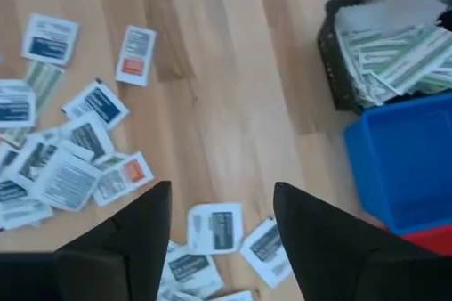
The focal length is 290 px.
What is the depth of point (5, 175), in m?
0.272
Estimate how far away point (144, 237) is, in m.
0.071
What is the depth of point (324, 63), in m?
0.315
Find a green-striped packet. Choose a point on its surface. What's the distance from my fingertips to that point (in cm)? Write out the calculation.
Where the fingertips would meet: at (225, 192), depth ≈ 10.9 cm
Green-striped packet: at (438, 43), depth ≈ 27.6 cm
Forward = object depth - fingertip depth = 27.6 - 10.9 = 16.7 cm
Right of the fingertips ≈ 22.2 cm
Down from the fingertips ≈ -11.5 cm
Distance = √(forward² + right² + down²) = √(16.7² + 22.2² + (-11.5)²) = 30.1 cm
